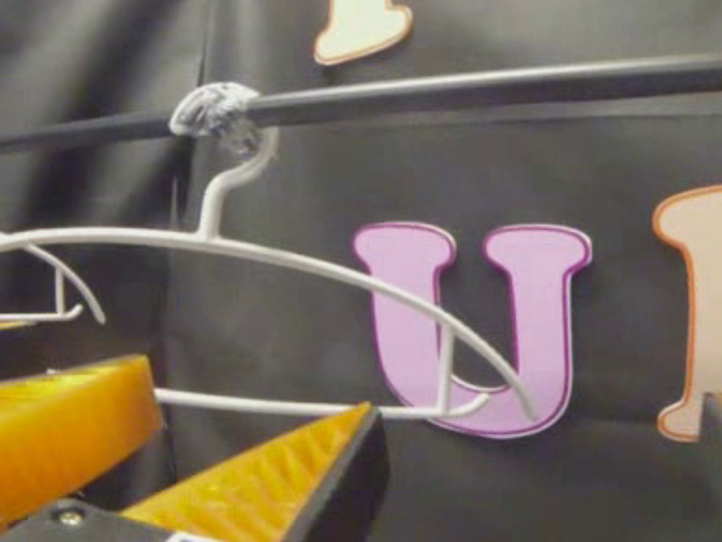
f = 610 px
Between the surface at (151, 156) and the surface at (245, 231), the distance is 192 millimeters.
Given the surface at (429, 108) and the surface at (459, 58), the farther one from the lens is the surface at (459, 58).
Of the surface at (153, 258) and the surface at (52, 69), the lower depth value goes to the surface at (52, 69).
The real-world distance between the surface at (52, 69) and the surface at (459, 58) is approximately 577 millimeters.
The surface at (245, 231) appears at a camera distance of 875 millimeters.
